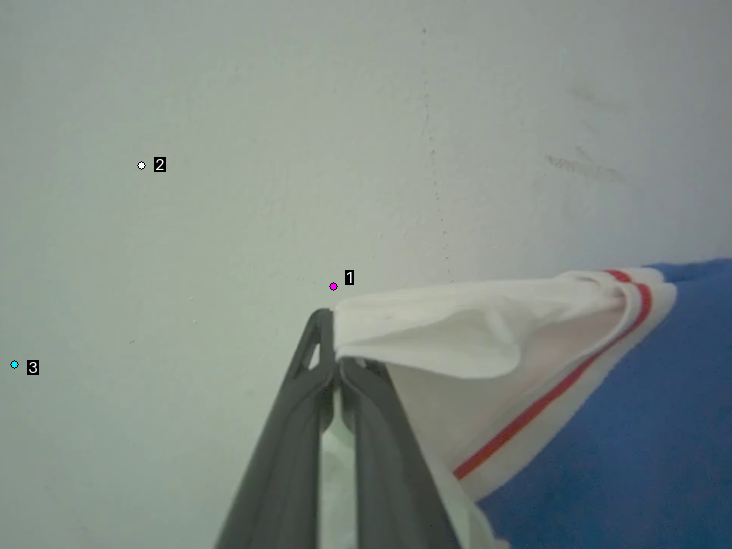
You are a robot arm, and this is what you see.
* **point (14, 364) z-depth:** 16.6 centimeters
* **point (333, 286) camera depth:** 16.1 centimeters
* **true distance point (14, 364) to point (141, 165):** 11.6 centimeters
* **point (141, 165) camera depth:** 14.6 centimeters
